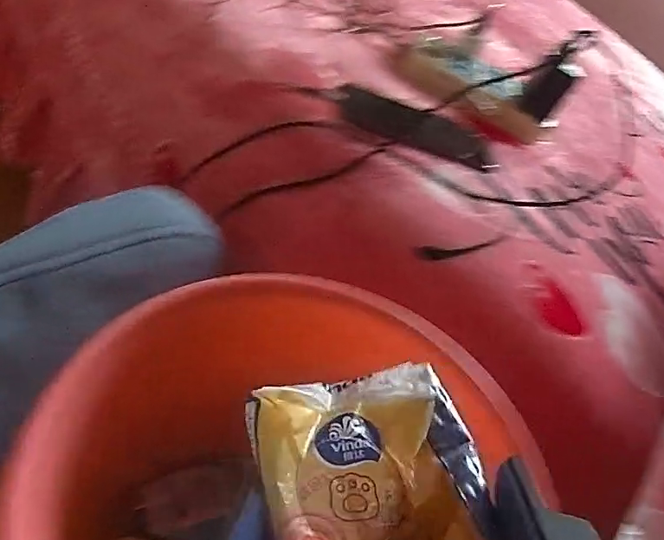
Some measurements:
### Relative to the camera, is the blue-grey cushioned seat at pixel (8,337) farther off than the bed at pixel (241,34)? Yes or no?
No

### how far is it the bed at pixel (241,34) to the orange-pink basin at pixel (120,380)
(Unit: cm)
Around 34.8 centimetres

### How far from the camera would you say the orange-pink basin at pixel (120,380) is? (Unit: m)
Around 0.182 metres

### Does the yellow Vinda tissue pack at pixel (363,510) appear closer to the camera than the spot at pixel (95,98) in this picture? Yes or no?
Yes

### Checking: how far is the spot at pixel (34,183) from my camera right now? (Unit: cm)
Around 56.8 centimetres

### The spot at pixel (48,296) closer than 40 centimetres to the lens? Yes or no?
Yes

